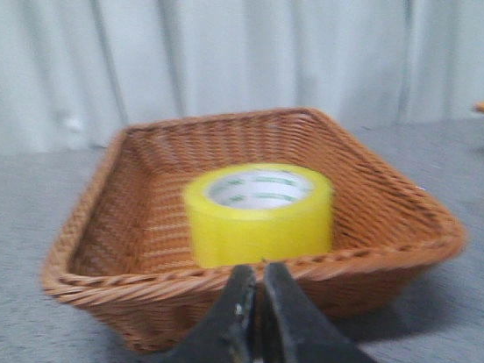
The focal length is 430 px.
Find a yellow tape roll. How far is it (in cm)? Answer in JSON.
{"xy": [259, 215], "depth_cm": 28.5}
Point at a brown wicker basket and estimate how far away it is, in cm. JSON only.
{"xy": [107, 281], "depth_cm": 22.0}
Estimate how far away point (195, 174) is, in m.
0.506
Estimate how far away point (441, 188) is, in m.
0.470
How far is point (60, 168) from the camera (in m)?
0.590
